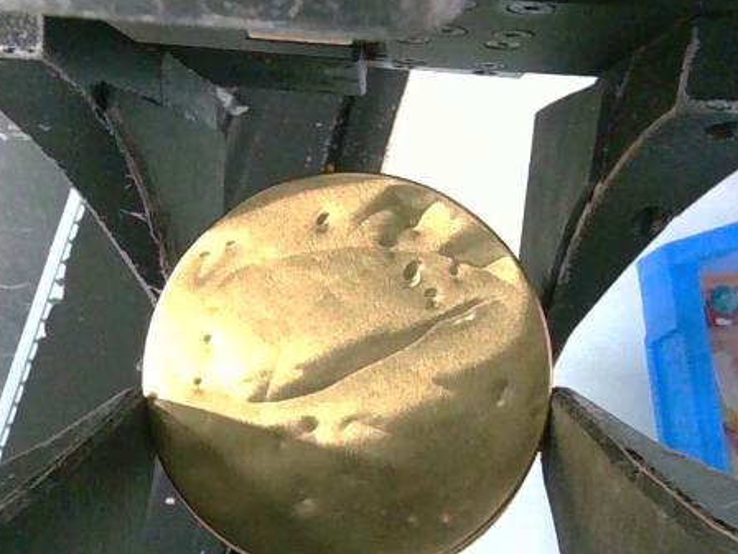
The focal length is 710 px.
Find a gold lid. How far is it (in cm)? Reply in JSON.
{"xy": [346, 383], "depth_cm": 13.7}
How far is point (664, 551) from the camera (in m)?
0.089
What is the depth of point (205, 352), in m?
0.141
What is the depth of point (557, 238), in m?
0.138
